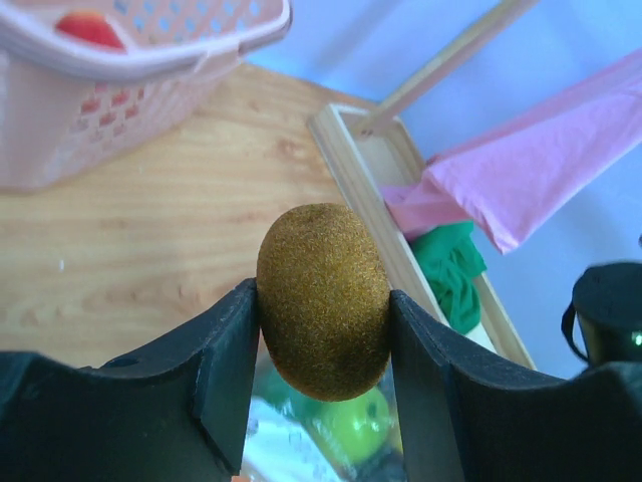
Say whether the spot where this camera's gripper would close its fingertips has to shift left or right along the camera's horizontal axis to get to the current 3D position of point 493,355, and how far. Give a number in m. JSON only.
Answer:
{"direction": "right", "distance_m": 0.037}

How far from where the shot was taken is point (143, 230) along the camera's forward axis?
359 mm

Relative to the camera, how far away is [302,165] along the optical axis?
57.7 centimetres

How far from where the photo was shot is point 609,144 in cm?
34.6

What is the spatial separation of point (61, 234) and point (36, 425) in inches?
13.00

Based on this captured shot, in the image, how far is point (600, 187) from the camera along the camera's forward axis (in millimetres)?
684

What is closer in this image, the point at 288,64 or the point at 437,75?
the point at 437,75

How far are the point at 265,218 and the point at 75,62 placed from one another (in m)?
0.30

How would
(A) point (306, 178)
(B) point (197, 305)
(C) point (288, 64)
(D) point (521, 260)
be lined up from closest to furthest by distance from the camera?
(B) point (197, 305), (A) point (306, 178), (C) point (288, 64), (D) point (521, 260)

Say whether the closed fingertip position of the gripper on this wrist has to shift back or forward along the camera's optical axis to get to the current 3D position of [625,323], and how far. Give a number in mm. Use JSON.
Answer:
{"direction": "forward", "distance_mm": 82}

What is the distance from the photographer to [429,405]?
3.13 inches

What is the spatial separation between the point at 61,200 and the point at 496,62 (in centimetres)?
77.9

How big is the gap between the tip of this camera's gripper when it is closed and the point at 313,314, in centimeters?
3.0

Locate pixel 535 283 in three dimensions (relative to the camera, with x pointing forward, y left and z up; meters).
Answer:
(0.768, -0.411, -0.077)

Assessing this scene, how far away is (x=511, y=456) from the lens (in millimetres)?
52

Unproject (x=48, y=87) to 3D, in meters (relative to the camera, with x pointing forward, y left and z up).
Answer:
(0.204, 0.147, 0.083)

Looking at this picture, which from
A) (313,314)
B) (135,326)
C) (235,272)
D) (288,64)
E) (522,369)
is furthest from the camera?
(288,64)

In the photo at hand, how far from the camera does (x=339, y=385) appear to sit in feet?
0.41

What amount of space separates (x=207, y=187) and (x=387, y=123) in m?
0.39

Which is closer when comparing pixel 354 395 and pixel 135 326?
pixel 354 395

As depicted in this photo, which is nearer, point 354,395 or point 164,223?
point 354,395

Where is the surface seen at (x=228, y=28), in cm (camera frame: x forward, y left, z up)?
(40.1, 10.2, 22.3)

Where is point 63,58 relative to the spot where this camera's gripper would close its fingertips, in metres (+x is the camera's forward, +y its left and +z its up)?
(0.034, 0.124, 0.106)

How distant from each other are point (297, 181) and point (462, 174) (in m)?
0.23

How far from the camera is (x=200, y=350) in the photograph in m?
0.08

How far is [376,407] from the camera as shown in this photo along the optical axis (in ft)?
1.19
